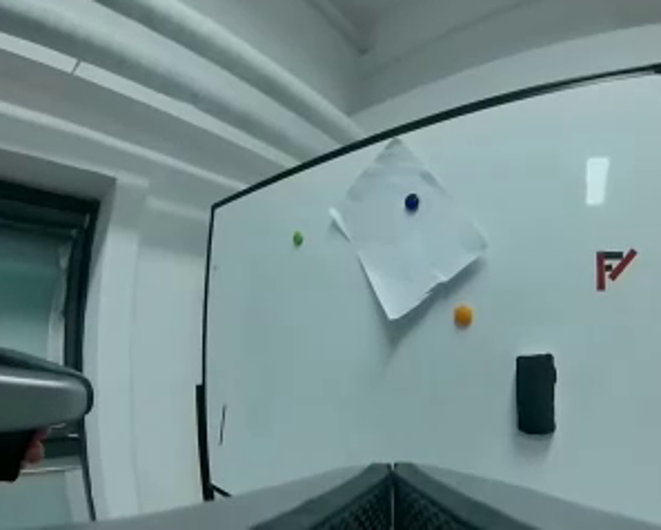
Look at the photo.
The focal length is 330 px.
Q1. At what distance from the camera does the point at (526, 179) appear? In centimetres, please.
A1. 47.5 centimetres

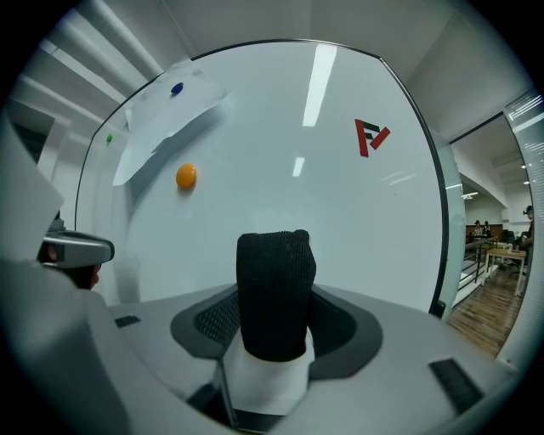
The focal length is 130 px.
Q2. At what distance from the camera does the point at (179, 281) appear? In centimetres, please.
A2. 13.1 centimetres

